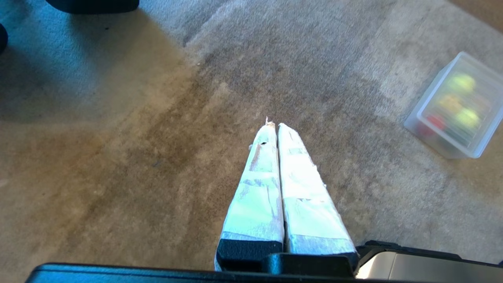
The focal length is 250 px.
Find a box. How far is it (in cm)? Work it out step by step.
Pixel: (453, 120)
Edge pixels: (435, 149), (489, 69)
Size in the image = √((489 - 435)² + (149 - 69)²) = 97 px
Real size ≈ 27.2 cm
Depth = focal length × real size / size in the image = 250 × 27.2 / 97 = 70.1 cm
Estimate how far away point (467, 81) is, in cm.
70.6
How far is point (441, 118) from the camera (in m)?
0.682
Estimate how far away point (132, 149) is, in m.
0.641
